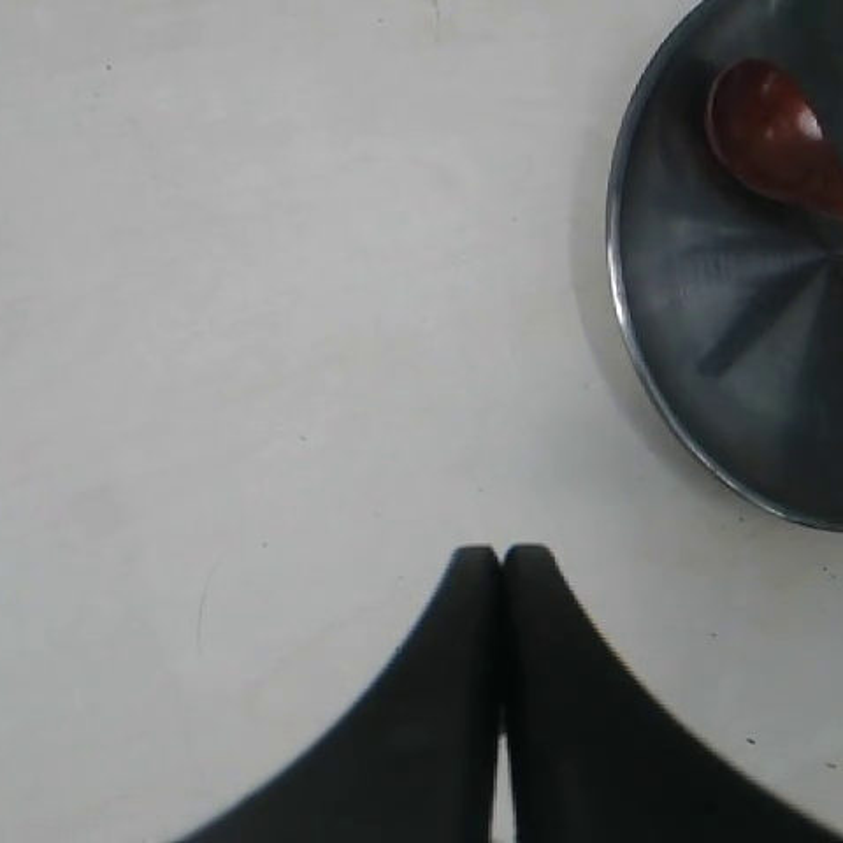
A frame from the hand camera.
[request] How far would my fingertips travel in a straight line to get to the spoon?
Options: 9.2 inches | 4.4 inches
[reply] 9.2 inches
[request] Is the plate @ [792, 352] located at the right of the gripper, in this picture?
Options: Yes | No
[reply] Yes
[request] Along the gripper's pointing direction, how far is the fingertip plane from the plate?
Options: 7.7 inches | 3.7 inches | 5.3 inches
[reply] 7.7 inches
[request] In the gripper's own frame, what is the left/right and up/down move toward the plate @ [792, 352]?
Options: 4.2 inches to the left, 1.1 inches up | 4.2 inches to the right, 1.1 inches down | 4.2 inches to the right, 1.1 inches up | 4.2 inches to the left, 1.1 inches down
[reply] 4.2 inches to the right, 1.1 inches down
